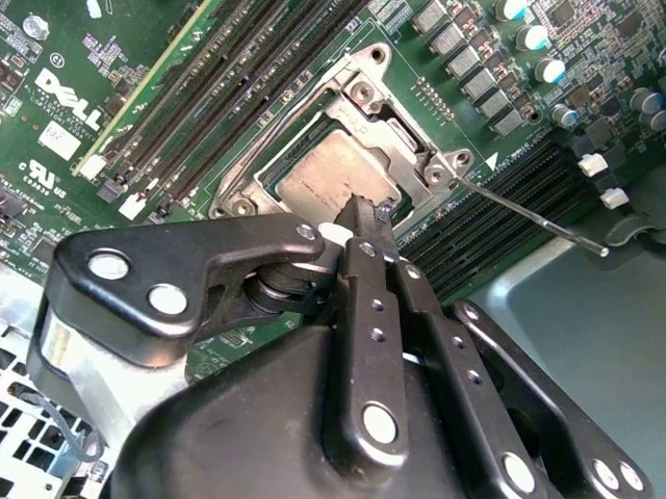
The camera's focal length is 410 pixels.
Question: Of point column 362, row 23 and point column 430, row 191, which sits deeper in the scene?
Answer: point column 430, row 191

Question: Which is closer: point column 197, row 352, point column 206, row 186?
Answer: point column 206, row 186

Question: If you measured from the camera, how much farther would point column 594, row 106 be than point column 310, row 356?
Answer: approximately 8.9 centimetres

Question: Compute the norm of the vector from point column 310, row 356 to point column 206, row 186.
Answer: approximately 12.3 centimetres

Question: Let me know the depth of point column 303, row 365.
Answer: approximately 7.4 centimetres

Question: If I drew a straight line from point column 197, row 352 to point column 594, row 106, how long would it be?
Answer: approximately 22.6 centimetres

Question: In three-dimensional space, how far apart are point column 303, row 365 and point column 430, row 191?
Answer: approximately 12.0 centimetres

